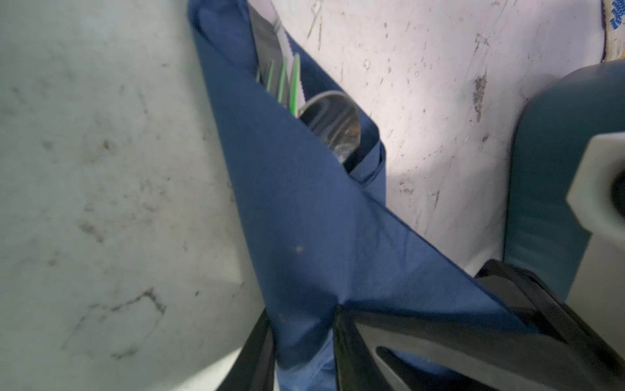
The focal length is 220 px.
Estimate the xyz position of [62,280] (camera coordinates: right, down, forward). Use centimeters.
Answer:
(-6.8, 2.3, 6.1)

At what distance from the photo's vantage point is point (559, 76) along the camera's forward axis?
0.690ft

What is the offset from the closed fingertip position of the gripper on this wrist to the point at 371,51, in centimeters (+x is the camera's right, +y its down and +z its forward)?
(2.9, -10.9, 0.3)

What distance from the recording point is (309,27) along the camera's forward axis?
81 millimetres

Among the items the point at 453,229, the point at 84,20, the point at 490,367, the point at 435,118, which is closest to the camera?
the point at 84,20

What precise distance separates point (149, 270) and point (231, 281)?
2.7 centimetres

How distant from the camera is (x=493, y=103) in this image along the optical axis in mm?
158

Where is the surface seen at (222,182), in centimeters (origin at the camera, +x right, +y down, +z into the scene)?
(-2.9, -0.3, 7.7)

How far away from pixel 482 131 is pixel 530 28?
3.29 inches

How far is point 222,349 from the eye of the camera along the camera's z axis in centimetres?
8.9

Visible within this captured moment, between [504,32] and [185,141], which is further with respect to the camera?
[504,32]

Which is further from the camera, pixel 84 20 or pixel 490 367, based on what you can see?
pixel 490 367

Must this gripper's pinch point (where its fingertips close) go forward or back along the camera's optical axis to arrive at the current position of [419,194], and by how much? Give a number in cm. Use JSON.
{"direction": "forward", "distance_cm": 4.1}

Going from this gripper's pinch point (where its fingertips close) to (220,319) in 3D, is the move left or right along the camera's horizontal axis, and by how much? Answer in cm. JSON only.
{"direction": "left", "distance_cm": 3.3}

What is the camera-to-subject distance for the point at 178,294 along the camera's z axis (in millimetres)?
76

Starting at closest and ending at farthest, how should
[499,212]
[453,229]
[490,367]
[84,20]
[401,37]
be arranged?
[84,20], [490,367], [401,37], [453,229], [499,212]

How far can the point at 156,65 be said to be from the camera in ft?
0.202

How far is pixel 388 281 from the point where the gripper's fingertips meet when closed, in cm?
3.9

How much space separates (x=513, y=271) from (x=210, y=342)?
0.500 feet

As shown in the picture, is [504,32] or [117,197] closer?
[117,197]

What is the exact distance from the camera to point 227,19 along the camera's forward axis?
6.6 centimetres

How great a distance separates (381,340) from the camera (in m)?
0.092

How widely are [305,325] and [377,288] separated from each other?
3.4 centimetres

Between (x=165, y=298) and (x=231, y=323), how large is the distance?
2.8 centimetres

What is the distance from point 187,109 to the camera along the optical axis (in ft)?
0.220

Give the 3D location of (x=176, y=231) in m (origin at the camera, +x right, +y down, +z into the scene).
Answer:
(-0.043, 0.012, 0.072)

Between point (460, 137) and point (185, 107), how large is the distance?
160 millimetres
